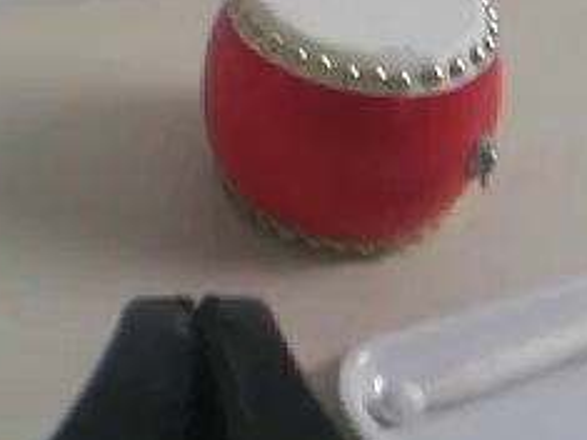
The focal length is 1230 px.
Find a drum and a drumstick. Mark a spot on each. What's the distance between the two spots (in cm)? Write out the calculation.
Drum: pixel (353, 53), depth ≈ 51.2 cm
Drumstick: pixel (485, 376), depth ≈ 50.5 cm
Offset across the image ≈ 14.2 cm
Depth offset = 51.2 - 50.5 = 0.7 cm
Total distance = sqrt(offset across the image^2 + depth offset^2) = sqrt(14.2^2 + 0.7^2) = 14.2 cm
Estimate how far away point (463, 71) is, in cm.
52.3
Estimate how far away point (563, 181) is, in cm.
62.6
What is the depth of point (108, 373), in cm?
9.8
